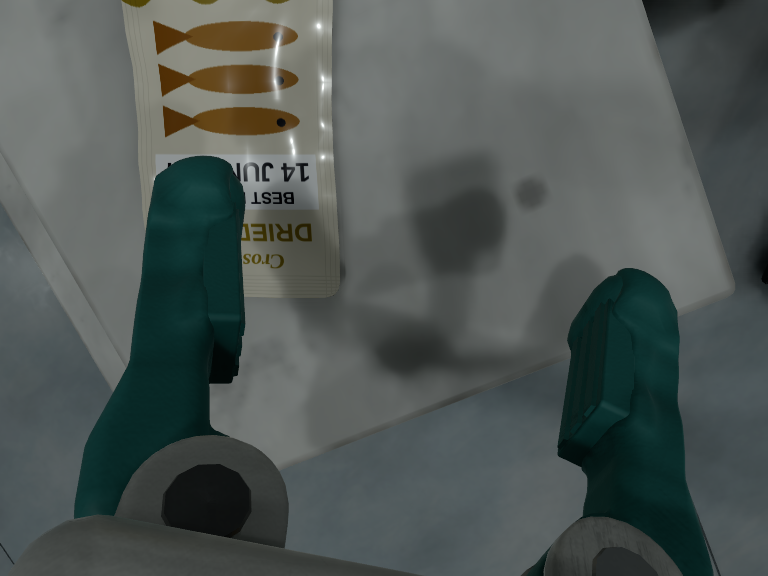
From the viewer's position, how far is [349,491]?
2.516 feet

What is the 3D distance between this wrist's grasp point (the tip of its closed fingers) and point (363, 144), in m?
0.06

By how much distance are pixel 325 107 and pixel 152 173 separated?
0.181 ft

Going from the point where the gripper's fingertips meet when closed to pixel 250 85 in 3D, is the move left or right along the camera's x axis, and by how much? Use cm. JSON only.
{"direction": "left", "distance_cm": 4.5}

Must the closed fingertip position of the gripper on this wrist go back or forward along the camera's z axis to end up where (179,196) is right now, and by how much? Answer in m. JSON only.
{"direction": "back", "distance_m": 0.023}

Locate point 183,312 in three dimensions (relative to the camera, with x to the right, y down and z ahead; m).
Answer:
(-0.029, 0.004, 0.083)

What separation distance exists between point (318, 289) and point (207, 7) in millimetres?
84

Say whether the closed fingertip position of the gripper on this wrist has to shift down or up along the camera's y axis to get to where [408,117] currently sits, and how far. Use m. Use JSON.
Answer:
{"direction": "up", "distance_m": 0.042}

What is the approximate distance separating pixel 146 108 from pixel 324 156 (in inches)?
2.11

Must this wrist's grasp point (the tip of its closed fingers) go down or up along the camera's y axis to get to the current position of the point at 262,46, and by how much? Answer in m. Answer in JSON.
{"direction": "up", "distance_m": 0.059}

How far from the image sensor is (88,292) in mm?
186

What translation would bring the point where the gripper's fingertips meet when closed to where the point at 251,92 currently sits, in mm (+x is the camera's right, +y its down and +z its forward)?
(-45, -48, 40)

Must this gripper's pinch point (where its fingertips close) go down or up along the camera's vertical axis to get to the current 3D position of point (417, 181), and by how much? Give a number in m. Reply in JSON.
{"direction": "up", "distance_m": 0.024}

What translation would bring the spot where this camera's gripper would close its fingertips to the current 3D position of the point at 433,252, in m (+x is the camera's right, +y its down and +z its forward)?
(0.008, -0.004, 0.054)

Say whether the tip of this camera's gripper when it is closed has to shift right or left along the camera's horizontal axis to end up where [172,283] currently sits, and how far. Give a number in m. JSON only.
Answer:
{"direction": "left", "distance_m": 0.040}

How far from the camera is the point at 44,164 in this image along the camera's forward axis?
0.18 metres

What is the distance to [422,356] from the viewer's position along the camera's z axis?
185mm

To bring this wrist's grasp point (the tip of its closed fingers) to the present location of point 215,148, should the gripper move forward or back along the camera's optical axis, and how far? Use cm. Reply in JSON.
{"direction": "forward", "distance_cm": 4.5}

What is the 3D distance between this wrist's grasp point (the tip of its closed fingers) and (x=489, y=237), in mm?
57

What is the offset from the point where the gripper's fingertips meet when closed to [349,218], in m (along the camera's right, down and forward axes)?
(-0.018, -0.014, 0.053)
